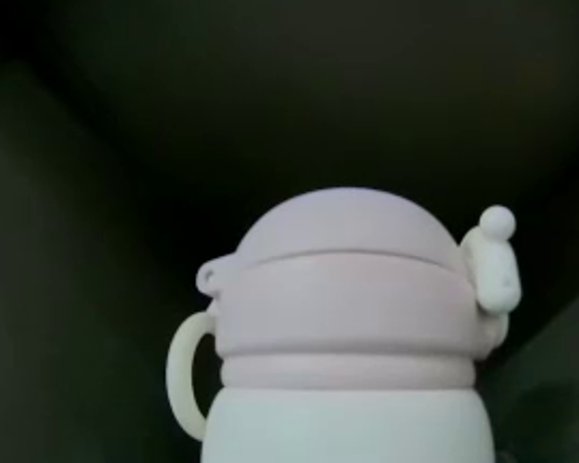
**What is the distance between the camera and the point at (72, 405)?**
153 mm

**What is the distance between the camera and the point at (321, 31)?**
139 mm

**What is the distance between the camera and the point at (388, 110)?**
176 mm

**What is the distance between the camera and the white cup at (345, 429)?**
43 mm

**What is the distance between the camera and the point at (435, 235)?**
61 mm

